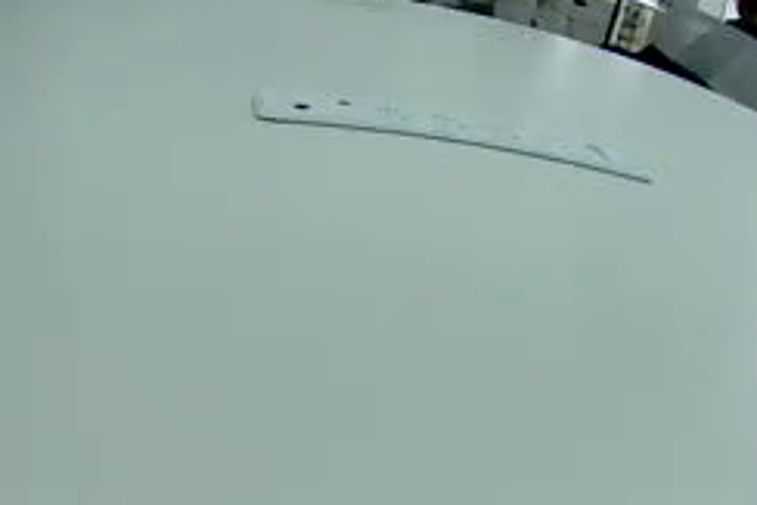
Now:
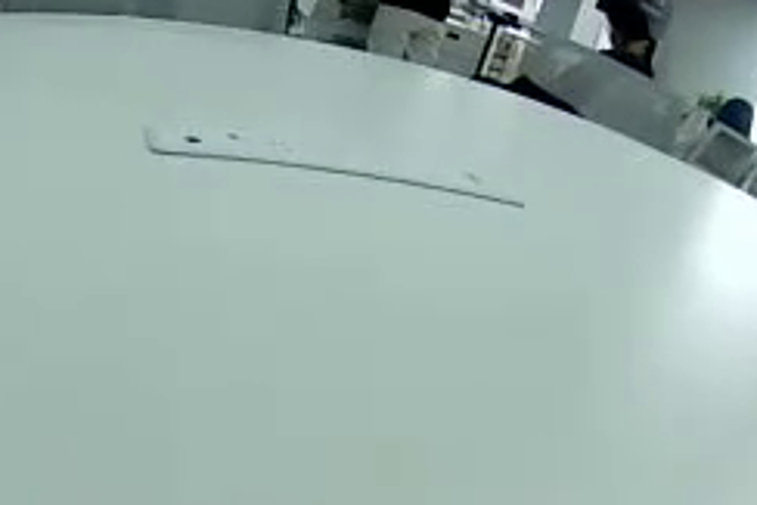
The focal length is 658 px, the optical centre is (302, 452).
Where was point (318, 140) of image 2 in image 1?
[435, 109]
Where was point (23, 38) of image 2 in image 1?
[133, 5]
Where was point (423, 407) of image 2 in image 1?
[528, 400]
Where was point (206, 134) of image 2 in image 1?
[316, 101]
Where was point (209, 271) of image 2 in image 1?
[312, 246]
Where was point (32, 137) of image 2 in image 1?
[137, 106]
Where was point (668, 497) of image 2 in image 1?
out of view
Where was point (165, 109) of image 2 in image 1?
[276, 77]
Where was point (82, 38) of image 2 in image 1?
[194, 4]
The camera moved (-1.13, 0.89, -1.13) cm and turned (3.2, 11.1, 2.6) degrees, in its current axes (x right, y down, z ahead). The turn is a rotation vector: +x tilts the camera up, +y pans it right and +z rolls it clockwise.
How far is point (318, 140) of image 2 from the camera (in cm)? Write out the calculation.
Match in image 1: (435, 109)
Lens distortion: too large to triangulate
Depth: about 47.2 cm
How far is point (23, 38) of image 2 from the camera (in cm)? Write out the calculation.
Match in image 1: (133, 5)
Lens distortion: too large to triangulate
Depth: about 59.0 cm
